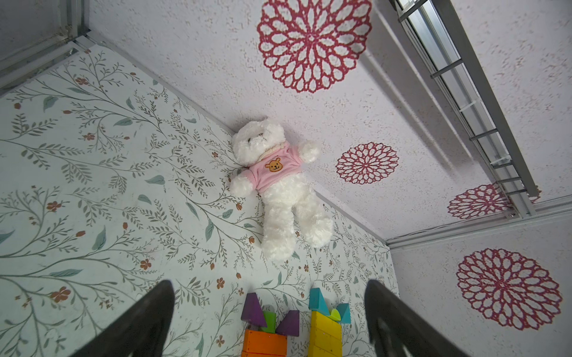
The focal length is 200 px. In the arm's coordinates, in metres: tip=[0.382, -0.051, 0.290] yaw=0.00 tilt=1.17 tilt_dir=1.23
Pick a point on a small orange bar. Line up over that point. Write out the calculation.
Small orange bar: pixel (267, 344)
Spot straight below the gripper: (147, 308)
Error right in the image ≈ 0.201 m
Error up in the image ≈ -0.047 m
Image right, in the arm's axes = (cos(yaw), sin(yaw)) = (cos(0.00), sin(0.00)) = (1.000, 0.000)
Image up, in the arm's axes = (-sin(yaw), cos(yaw)) = (0.000, 1.000)
Move = error right * image right + error up * image up = 0.201 * (1.000, 0.000) + (-0.047) * (0.000, 1.000) = (0.201, -0.047) m
Target = tip + move = (0.382, -0.051) + (0.201, -0.047) = (0.583, -0.098) m
Length of the move = sqrt(0.201^2 + (-0.047)^2) = 0.206 m
Lined up to begin with (within 0.02 m)? 0.206 >= 0.02, so no
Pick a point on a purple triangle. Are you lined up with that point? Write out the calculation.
Purple triangle: pixel (289, 327)
Spot straight below the gripper: (147, 308)
Error right in the image ≈ 0.248 m
Error up in the image ≈ -0.026 m
Image right, in the arm's axes = (cos(yaw), sin(yaw)) = (cos(0.00), sin(0.00)) = (1.000, 0.000)
Image up, in the arm's axes = (-sin(yaw), cos(yaw)) = (0.000, 1.000)
Move = error right * image right + error up * image up = 0.248 * (1.000, 0.000) + (-0.026) * (0.000, 1.000) = (0.248, -0.026) m
Target = tip + move = (0.382, -0.051) + (0.248, -0.026) = (0.630, -0.077) m
Length of the move = sqrt(0.248^2 + (-0.026)^2) = 0.249 m
Lined up (within 0.02 m)? 0.249 >= 0.02, so no
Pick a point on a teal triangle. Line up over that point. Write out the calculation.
Teal triangle: pixel (316, 304)
Spot straight below the gripper: (147, 308)
Error right in the image ≈ 0.333 m
Error up in the image ≈ 0.012 m
Image right, in the arm's axes = (cos(yaw), sin(yaw)) = (cos(0.00), sin(0.00)) = (1.000, 0.000)
Image up, in the arm's axes = (-sin(yaw), cos(yaw)) = (0.000, 1.000)
Move = error right * image right + error up * image up = 0.333 * (1.000, 0.000) + 0.012 * (0.000, 1.000) = (0.333, 0.012) m
Target = tip + move = (0.382, -0.051) + (0.333, 0.012) = (0.715, -0.039) m
Length of the move = sqrt(0.333^2 + 0.012^2) = 0.333 m
Lined up to begin with (within 0.02 m)? 0.333 >= 0.02, so no
